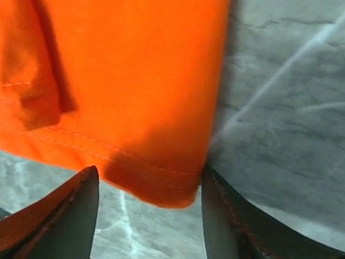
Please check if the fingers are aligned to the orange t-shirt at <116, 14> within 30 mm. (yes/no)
No
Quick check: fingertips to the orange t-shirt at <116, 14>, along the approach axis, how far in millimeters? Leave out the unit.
19
